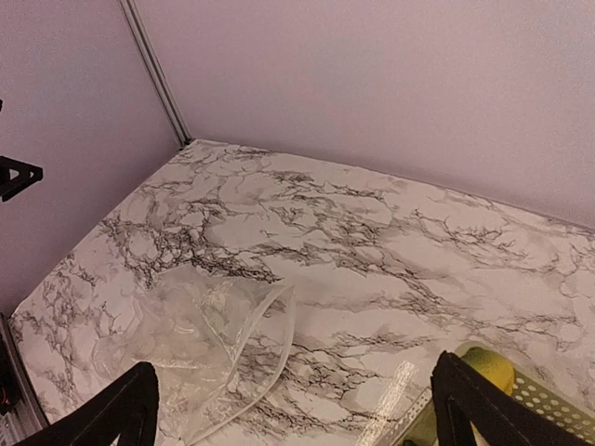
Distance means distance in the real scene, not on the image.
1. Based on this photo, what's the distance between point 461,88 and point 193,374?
About 55.1 centimeters
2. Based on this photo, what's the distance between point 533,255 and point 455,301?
About 15.3 centimeters
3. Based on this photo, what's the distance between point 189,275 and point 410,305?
About 34.5 centimeters
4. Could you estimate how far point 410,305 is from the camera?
About 38.3 centimeters
